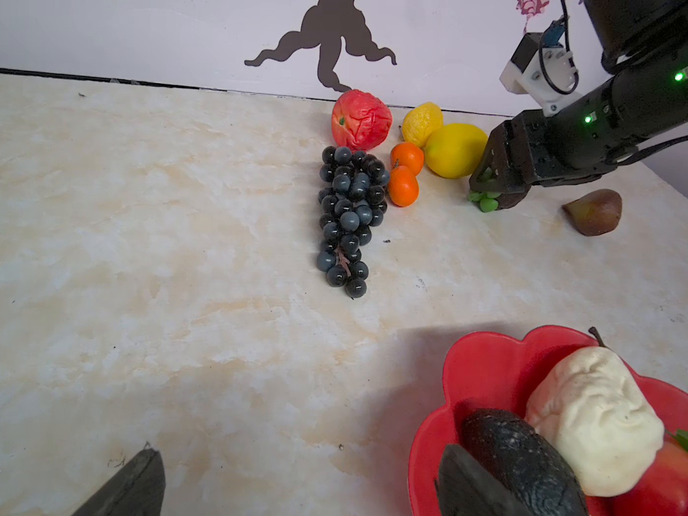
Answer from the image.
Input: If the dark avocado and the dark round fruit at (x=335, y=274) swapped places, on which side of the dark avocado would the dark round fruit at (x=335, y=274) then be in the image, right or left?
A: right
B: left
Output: A
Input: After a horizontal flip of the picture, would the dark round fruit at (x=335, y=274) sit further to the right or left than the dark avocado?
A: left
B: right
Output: B
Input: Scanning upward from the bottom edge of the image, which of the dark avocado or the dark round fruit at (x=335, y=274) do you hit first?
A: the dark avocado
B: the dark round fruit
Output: A
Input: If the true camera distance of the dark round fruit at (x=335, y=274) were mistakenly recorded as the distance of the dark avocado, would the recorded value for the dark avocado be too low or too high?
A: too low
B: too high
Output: B
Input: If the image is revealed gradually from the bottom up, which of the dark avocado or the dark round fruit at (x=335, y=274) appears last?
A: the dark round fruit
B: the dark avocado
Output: A
